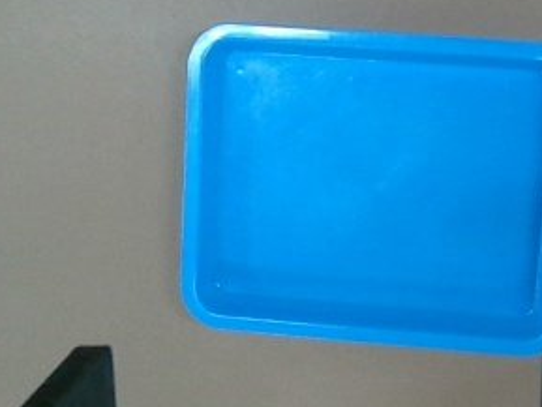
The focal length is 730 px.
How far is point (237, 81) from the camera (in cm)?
63.8
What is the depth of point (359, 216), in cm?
64.3
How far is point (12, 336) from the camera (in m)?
0.68
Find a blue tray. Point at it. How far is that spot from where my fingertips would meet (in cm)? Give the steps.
Where the fingertips would meet: at (327, 389), depth ≈ 16.4 cm
Blue tray: at (381, 182), depth ≈ 63.9 cm
Ahead = object depth − fingertip depth = 63.9 − 16.4 = 47.5 cm
Right of the fingertips ≈ 1.7 cm
Down from the fingertips ≈ -0.3 cm
Straight-line distance = √(ahead² + right² + down²) = √(47.5² + 1.7² + (-0.3)²) = 47.5 cm
